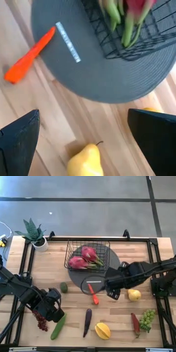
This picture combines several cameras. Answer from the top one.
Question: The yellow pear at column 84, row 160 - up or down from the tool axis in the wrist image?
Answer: It has to go down to point at the yellow pear at column 84, row 160.

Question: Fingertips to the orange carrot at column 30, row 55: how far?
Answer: approx 9.7 inches

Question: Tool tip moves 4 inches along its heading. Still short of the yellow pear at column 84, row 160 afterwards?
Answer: Yep

